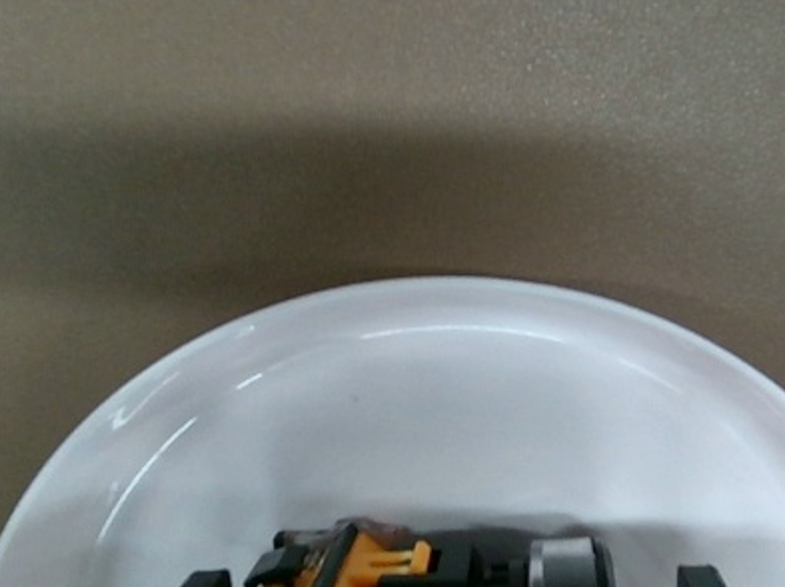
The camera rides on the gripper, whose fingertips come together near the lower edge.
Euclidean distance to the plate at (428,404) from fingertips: 1.7 inches
